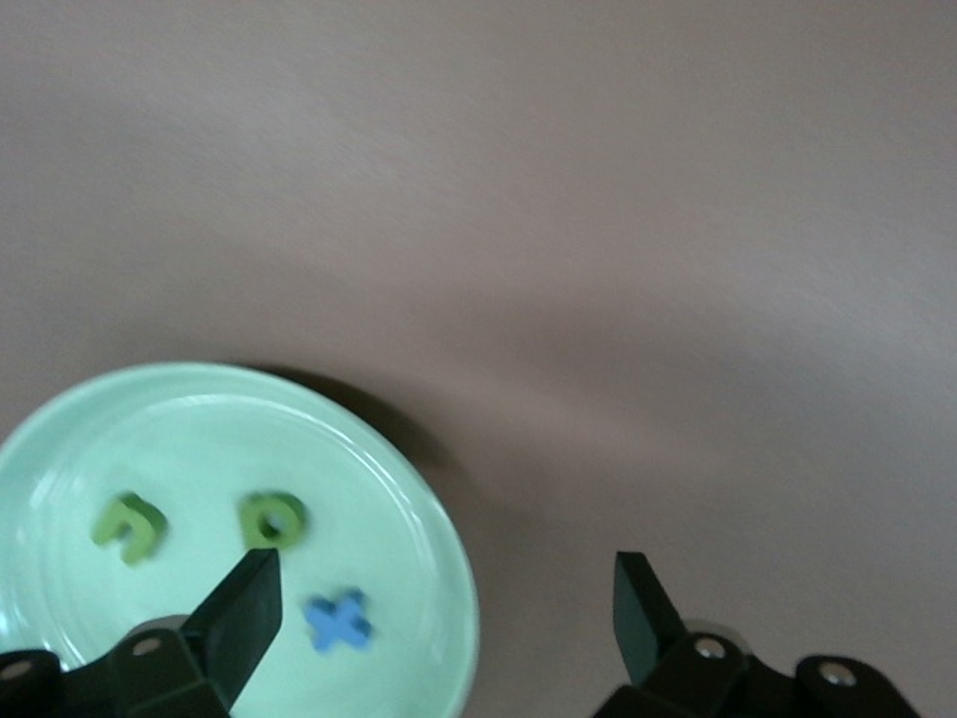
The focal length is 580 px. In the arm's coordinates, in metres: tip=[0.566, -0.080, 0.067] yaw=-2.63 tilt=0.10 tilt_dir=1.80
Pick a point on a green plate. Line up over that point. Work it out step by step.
Green plate: pixel (198, 437)
Spot straight below the gripper: (462, 485)
Error right in the image ≈ -0.105 m
Error up in the image ≈ 0.023 m
Image right, in the arm's axes = (cos(yaw), sin(yaw)) = (cos(-2.63), sin(-2.63)) = (-0.872, -0.490)
Image up, in the arm's axes = (-sin(yaw), cos(yaw)) = (0.490, -0.872)
Move = error right × image right + error up × image up = -0.105 × (-0.872, -0.490) + 0.023 × (0.490, -0.872) = (0.103, 0.031) m
New position = tip + move = (0.566, -0.080) + (0.103, 0.031) = (0.669, -0.049) m
Length of the move = √(0.103² + 0.031²) = 0.108 m
Already lined up (within 0.02 m)? 0.108 ≥ 0.02, so no
